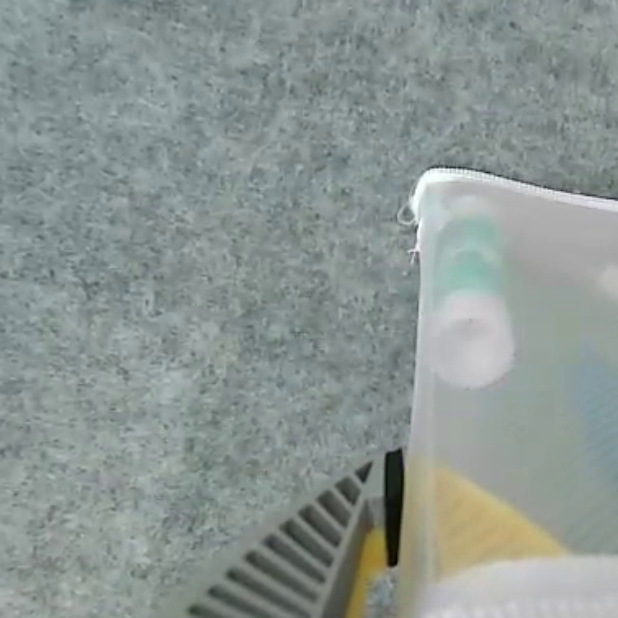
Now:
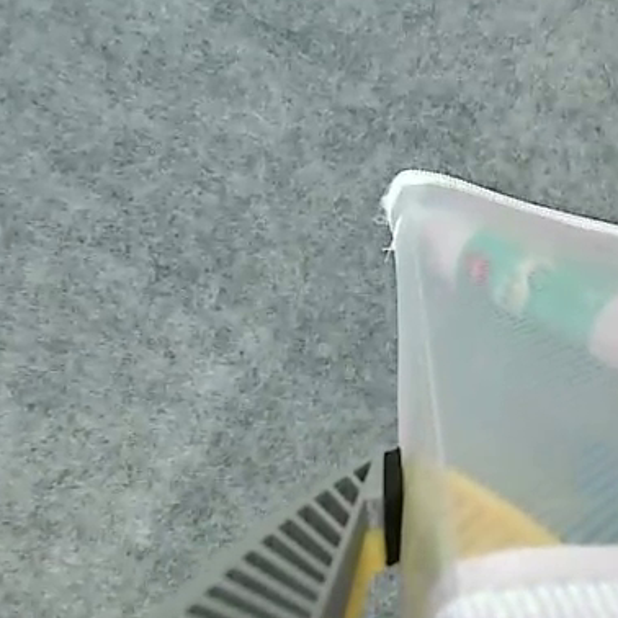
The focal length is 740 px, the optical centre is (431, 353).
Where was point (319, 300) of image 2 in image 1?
[258, 281]
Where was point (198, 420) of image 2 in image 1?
[167, 431]
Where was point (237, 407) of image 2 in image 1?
[202, 409]
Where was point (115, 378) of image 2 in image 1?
[75, 407]
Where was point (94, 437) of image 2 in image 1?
[70, 469]
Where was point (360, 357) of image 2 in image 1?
[315, 329]
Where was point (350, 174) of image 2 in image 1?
[257, 138]
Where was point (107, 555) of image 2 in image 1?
[114, 578]
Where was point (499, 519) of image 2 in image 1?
moved
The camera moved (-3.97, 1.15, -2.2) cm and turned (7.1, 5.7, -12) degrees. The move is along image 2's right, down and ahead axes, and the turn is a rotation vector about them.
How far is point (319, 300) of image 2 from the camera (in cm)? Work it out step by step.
Same point in image 1: (258, 281)
Lens distortion: small
Corrected for the turn = (258, 281) rotated by (-7.1, -5.7, 12) degrees = (190, 329)
Parallax in x = 190 - 319 = -129 px
Pixels from centre = 190 - 431 = -241 px
Depth = (focal length * move right - pixels from centre * move ahead) / parallax = (740 * (-3.97) - (-241) * (-2.2)) / (-129) = (-2937.8 - 530.2) / (-129) = -3468 / (-129) = 26.9 cm
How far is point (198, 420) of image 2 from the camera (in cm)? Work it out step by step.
Same point in image 1: (167, 431)
Lens distortion: small
Corrected for the turn = (167, 431) rotated by (-7.1, -5.7, 12) degrees = (55, 462)
Parallax in x = 55 - 198 = -143 px
Pixels from centre = 55 - 431 = -376 px
Depth = (focal length * move right - pixels from centre * move ahead) / parallax = (740 * (-3.97) - (-376) * (-2.2)) / (-143) = (-2937.8 - 827.2) / (-143) = -3765 / (-143) = 26.3 cm
